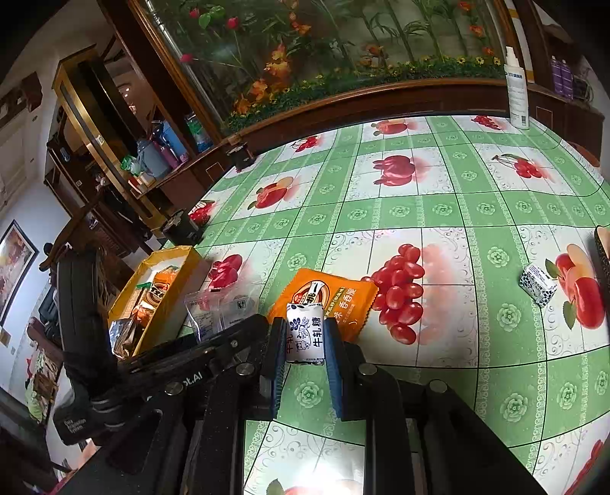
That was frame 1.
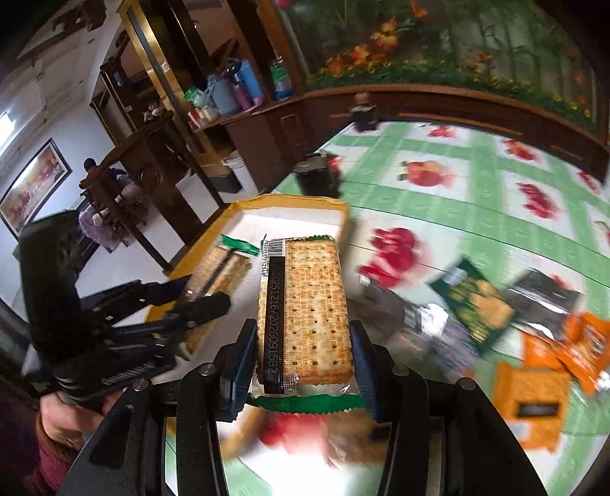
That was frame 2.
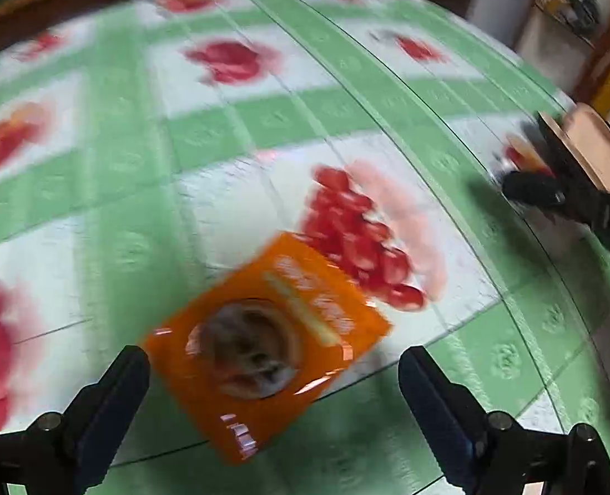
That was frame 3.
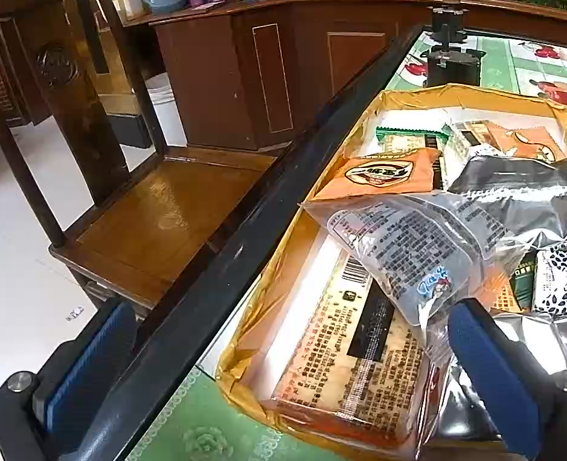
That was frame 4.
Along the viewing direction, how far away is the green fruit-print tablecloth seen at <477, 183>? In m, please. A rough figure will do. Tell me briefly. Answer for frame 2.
Close to 0.27 m.
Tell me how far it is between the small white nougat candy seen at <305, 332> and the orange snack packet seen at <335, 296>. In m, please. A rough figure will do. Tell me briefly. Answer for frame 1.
Best guess: 0.07 m.
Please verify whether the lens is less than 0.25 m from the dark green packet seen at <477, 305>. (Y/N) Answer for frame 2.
Y
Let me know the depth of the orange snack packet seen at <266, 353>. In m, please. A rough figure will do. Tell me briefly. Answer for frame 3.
0.13 m or so.
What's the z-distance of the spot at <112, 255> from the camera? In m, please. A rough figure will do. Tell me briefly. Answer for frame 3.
That's 0.15 m.
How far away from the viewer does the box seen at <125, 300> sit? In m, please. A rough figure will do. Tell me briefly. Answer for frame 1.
Approximately 0.34 m.
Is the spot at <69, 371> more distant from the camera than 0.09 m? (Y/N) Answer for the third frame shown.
Y
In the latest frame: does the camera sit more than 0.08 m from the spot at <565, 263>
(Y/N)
Y
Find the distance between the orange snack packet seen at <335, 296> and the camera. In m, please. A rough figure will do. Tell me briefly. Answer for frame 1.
About 0.19 m from the camera.
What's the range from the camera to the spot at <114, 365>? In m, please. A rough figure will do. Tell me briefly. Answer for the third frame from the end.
That's 0.08 m.
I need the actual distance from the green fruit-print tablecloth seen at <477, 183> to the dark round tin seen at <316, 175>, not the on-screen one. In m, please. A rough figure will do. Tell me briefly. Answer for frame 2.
About 0.26 m.
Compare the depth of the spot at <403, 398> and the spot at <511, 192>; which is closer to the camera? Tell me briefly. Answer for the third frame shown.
The spot at <403, 398> is closest.
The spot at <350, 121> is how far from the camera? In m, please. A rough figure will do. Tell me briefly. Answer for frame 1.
It's about 1.00 m away.
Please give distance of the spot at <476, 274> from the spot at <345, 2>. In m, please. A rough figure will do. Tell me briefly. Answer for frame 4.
Just about 1.35 m.
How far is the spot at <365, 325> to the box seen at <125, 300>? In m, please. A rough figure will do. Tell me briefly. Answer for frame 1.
It's about 0.41 m.
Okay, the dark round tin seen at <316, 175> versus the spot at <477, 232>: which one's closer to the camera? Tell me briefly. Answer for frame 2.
The spot at <477, 232>, I think.
